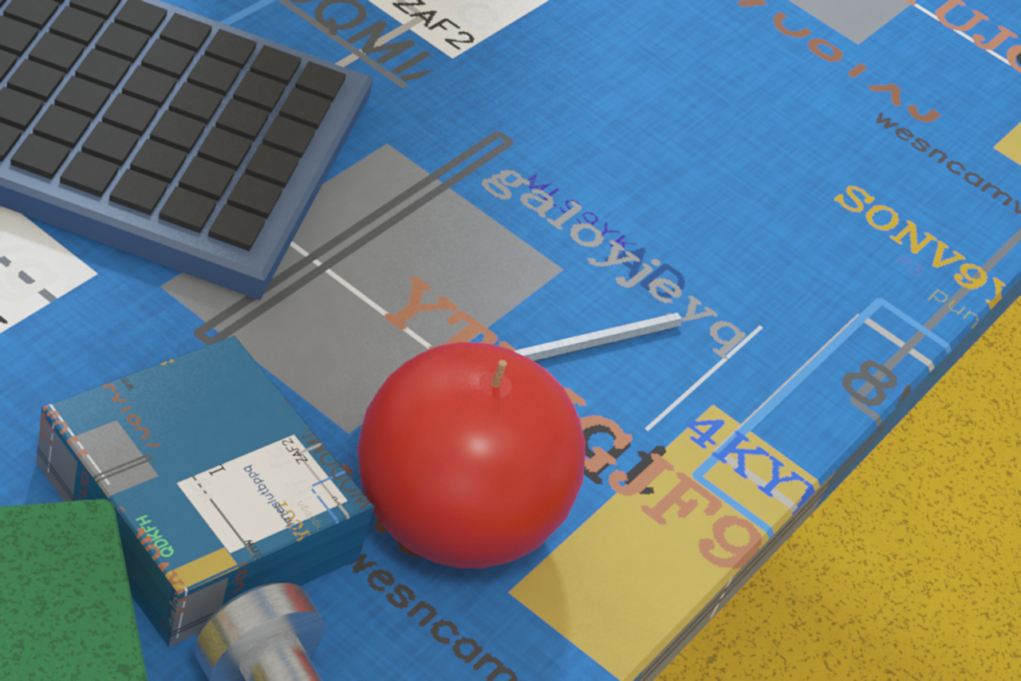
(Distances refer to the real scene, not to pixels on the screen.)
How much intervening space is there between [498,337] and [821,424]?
0.125 meters

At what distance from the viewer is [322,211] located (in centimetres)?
76.4

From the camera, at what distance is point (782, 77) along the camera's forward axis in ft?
2.937

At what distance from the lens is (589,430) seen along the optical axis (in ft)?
2.354

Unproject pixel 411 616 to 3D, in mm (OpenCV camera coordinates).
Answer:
(-32, 89, 642)

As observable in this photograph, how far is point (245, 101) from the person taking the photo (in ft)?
2.538

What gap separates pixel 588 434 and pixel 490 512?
10.6 centimetres

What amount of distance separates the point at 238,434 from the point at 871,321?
280 millimetres

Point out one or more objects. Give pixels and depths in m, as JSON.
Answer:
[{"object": "box", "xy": [204, 482], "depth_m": 0.623}]

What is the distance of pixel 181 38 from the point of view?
78.8cm

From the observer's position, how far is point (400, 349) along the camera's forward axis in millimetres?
723

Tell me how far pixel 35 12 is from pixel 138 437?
22.8 centimetres

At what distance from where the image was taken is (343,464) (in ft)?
2.229

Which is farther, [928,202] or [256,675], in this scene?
[928,202]

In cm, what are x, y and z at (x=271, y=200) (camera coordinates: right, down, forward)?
(-8.8, -5.2, 73.6)

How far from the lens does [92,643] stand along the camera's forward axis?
56.1cm

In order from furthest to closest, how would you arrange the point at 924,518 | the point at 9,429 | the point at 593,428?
the point at 924,518, the point at 593,428, the point at 9,429

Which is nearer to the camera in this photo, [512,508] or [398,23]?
[512,508]
